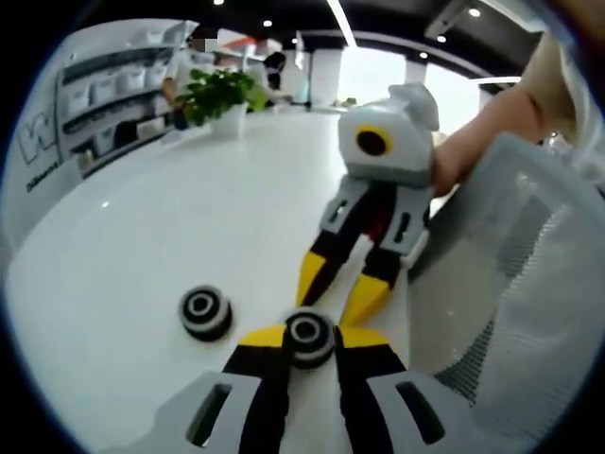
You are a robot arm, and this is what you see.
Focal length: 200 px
1. Which is nearer in depth, the spot at (213, 173) or the spot at (298, 126)?
The spot at (213, 173)
2. What's the depth to the spot at (339, 298) in cm?
16.8 centimeters
3. Find the distance between the spot at (298, 126) and the spot at (339, 298). Report lengths in cm.
91.5 centimeters
4. Which object, the spot at (315, 73) or the spot at (196, 130), has more distance to the camera?
The spot at (315, 73)
